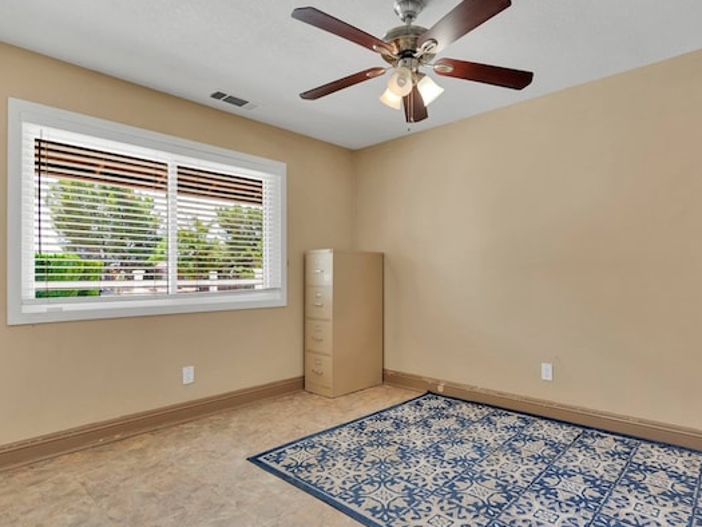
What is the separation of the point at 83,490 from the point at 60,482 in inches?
7.7

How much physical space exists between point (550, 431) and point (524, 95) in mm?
2441

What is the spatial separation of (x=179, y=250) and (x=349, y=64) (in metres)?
1.86

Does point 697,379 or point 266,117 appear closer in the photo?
point 697,379

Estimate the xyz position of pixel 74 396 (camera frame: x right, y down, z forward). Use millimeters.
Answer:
(-1728, 836, 2834)

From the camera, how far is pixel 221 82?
3.07m

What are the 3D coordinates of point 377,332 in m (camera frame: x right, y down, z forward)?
(0.27, 0.68, 4.24)

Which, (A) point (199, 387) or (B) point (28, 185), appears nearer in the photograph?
(B) point (28, 185)

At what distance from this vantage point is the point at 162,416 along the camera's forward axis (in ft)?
10.5

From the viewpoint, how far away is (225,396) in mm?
3550

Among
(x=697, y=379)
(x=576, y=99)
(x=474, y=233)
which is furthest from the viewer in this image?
(x=474, y=233)

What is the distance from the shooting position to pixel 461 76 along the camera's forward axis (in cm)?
211

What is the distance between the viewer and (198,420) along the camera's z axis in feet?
10.9

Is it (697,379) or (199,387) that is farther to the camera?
(199,387)

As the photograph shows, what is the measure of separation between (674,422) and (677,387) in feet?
0.72

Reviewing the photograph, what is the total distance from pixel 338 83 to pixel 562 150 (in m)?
1.84

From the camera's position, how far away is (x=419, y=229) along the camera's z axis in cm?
405

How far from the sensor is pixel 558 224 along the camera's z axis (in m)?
3.12

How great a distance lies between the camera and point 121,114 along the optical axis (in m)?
3.07

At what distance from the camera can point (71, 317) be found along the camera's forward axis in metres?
2.83

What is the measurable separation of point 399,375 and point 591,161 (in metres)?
2.50

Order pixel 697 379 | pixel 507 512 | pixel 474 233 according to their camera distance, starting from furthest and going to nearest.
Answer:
1. pixel 474 233
2. pixel 697 379
3. pixel 507 512

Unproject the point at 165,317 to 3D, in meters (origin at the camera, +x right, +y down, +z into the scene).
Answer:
(-1.34, 0.39, 3.24)
